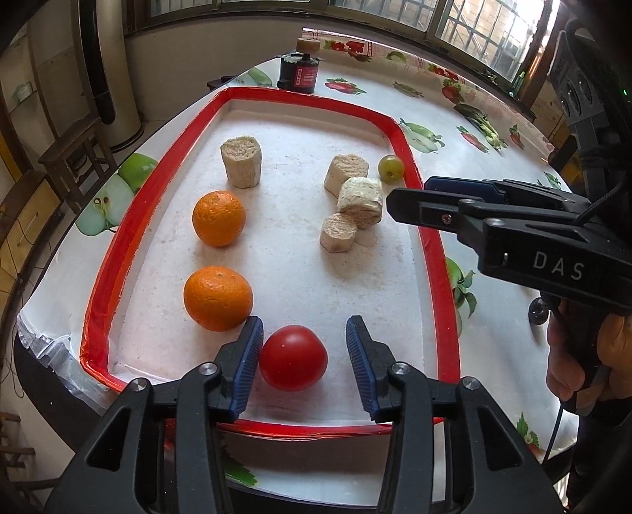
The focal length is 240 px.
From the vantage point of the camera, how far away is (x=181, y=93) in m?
1.30

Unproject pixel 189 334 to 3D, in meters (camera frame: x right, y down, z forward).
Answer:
(-0.065, 0.043, 0.123)

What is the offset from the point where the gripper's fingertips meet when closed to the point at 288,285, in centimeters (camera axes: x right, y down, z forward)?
(-0.9, -1.9, 1.8)

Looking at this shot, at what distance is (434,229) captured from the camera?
0.16 m

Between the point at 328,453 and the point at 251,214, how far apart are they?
0.16 meters

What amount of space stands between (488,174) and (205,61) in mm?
1668

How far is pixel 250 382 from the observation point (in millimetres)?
88

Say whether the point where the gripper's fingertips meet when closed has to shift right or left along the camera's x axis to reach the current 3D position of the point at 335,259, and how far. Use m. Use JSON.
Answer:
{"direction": "right", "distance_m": 0.022}

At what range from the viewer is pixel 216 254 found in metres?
0.15

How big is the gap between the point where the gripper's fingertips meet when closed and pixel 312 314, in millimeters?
13

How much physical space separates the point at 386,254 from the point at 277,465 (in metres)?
0.16

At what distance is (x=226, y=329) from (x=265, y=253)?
6.0 centimetres

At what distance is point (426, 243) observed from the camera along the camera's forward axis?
0.17m

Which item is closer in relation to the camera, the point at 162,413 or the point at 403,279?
the point at 162,413

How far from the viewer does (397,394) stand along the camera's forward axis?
6.8 centimetres

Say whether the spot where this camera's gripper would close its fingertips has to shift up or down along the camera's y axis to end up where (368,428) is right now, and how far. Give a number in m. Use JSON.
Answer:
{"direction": "down", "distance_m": 0.044}

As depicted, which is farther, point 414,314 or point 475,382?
point 414,314

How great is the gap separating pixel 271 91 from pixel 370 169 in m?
0.15

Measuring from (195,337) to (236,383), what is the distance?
6.4 cm

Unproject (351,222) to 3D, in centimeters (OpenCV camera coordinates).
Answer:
(3.2, -2.4, 15.8)

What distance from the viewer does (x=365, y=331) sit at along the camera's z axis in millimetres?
104

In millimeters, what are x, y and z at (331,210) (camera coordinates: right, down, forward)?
(21, -38, 185)

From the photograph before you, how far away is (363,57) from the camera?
425 mm

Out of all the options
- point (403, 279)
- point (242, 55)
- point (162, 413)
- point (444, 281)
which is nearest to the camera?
point (162, 413)

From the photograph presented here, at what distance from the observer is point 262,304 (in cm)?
14.0

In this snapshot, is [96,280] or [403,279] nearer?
[96,280]

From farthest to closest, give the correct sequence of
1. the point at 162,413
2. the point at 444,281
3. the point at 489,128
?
the point at 489,128 → the point at 444,281 → the point at 162,413
